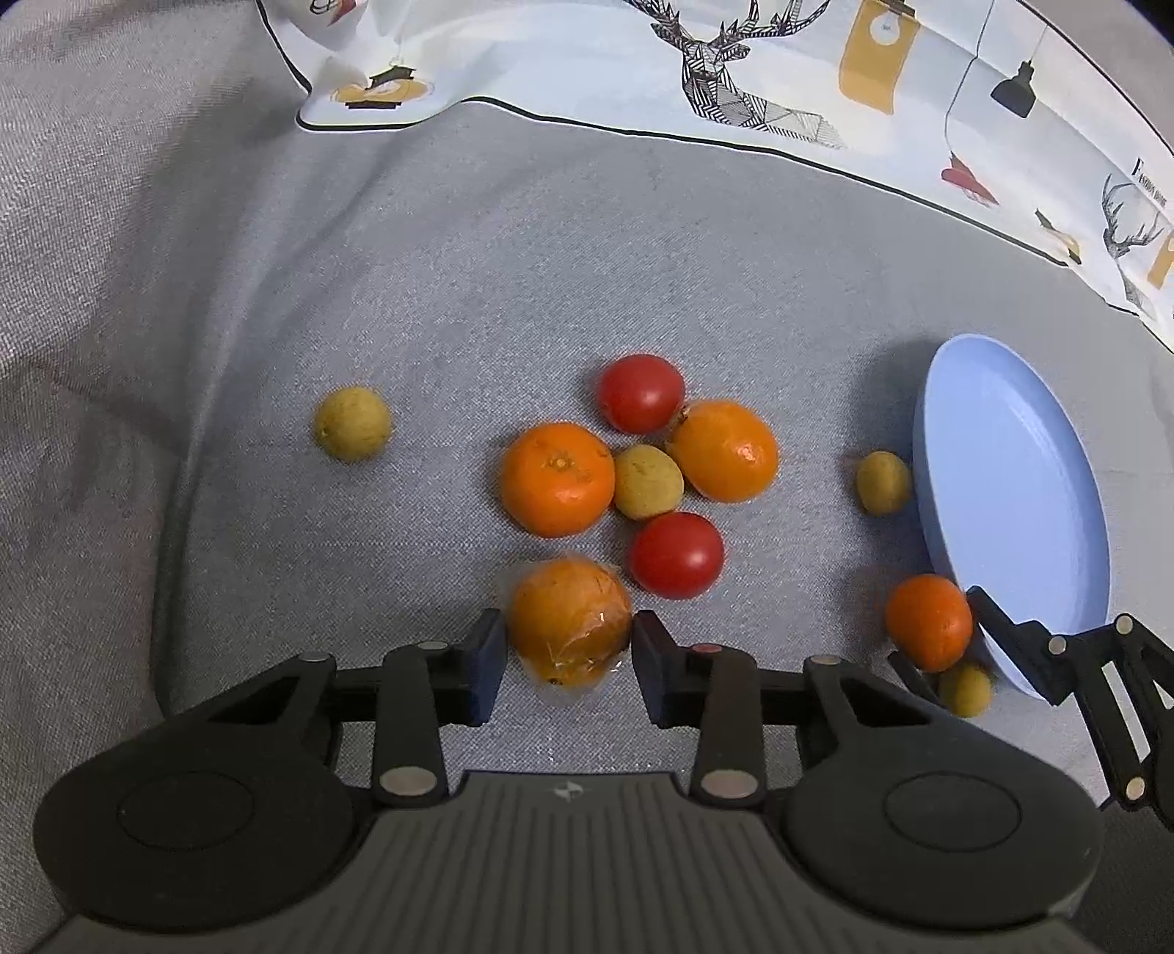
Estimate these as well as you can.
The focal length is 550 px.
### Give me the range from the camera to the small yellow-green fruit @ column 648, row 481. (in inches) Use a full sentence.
The small yellow-green fruit @ column 648, row 481 is at a depth of 7.3 in.

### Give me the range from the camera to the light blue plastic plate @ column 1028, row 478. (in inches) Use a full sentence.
The light blue plastic plate @ column 1028, row 478 is at a depth of 9.5 in.

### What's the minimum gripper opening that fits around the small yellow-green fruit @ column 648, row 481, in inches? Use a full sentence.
The real-world width of the small yellow-green fruit @ column 648, row 481 is close to 1.0 in.

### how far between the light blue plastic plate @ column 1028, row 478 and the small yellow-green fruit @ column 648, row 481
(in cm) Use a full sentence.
The distance separating the light blue plastic plate @ column 1028, row 478 and the small yellow-green fruit @ column 648, row 481 is roughly 25.3 cm.

